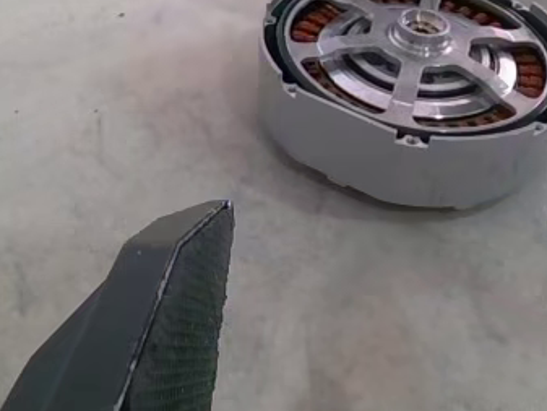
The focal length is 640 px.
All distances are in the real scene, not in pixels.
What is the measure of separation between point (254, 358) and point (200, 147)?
2.67 inches

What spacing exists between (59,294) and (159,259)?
68 millimetres

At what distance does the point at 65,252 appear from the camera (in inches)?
5.88

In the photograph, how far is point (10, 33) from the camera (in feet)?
0.702

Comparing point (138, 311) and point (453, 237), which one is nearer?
point (138, 311)

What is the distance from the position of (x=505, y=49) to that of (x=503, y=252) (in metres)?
0.060

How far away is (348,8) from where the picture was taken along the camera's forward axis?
0.180 meters

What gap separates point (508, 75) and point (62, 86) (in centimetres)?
12.9

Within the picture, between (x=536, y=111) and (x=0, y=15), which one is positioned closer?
(x=536, y=111)

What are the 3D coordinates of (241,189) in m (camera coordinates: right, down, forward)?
(-0.008, -0.004, 0.165)

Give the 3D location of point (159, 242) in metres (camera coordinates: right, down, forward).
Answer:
(-0.015, 0.005, 0.088)

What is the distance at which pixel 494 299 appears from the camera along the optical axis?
140 mm

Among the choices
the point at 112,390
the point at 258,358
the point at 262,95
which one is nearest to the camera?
the point at 112,390

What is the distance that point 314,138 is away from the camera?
0.159 meters

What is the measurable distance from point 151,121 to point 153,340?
0.122m

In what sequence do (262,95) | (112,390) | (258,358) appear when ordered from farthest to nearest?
(262,95), (258,358), (112,390)

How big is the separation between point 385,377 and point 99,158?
94mm

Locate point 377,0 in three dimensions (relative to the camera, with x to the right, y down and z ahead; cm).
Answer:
(3.1, -6.1, 18.6)

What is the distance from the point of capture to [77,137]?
0.178m

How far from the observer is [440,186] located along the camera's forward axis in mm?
151

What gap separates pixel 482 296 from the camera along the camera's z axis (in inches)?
5.56

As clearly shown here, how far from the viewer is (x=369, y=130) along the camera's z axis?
0.480 ft

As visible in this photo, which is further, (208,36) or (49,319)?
(208,36)
